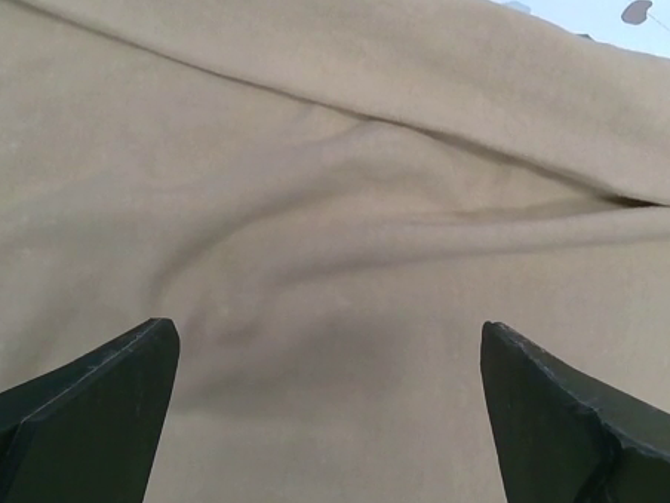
Query: Estimate the distance between the camera and point (88, 83).
Result: 19.8 centimeters
Query: Estimate the distance between the camera and point (279, 407).
Result: 20.3 centimeters
Query: Estimate the distance between the camera and point (611, 55).
Result: 21.1 centimeters
Query: Estimate the distance between the camera and point (188, 67).
Result: 20.2 centimeters
Query: Estimate the distance between the camera and point (488, 340).
Result: 14.1 centimeters
Query: Estimate the distance between the camera and point (100, 88).
Result: 19.8 centimeters
Query: how far away is point (234, 491) from the camera in this shot
Result: 20.2 centimeters
